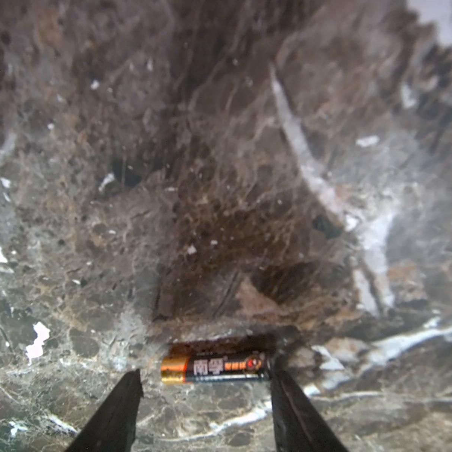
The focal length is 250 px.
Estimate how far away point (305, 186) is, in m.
0.07
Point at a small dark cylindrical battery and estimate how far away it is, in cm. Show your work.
Location: (205, 368)
Edge pixels: (160, 369), (268, 365)
Size in pixels = sqrt((268 - 160)^2 + (369 - 365)^2) = 108 px
Actual size: about 4.2 cm
Distance = focal length * actual size / size in pixels = 250 * 4.2 / 108 = 9.7 cm
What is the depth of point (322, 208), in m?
0.07
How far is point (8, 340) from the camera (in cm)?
13.3
